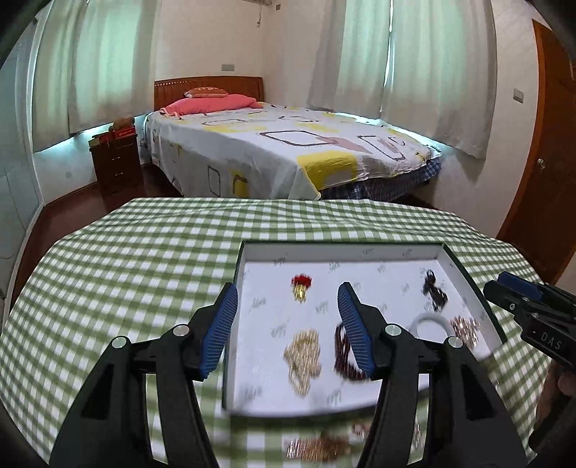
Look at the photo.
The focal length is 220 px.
Query: Between the gold rhinestone brooch near (464, 329) and the spot at pixel (213, 80), how far is it? (Unit: millimeters) A rough figure will do.
Result: approximately 2752 mm
Query: Not the pixel distance, the real one: how far is the black corded pendant near (434, 292) from the red tassel near (301, 280)? (Unit: millimeters) A rough figure will do.
Result: approximately 194 mm
Query: Going by depth from the camera, is the gold rhinestone brooch near (464, 329) the nearer one relative to the spot at pixel (221, 323)?
Result: no
Query: What's the length of the vector from the spot at pixel (248, 211) to the spot at pixel (163, 221)? (Unit: millimeters) A rough figure will do.
Result: approximately 163 mm
Query: The spot at pixel (248, 211) is how far from the camera? (Unit: millimeters) A rough figure will do.
Result: approximately 412 mm
Query: How far away from the viewer does the red tassel near (301, 280) sit? (Unit: millimeters) A rough figure will do.
Result: approximately 275 mm
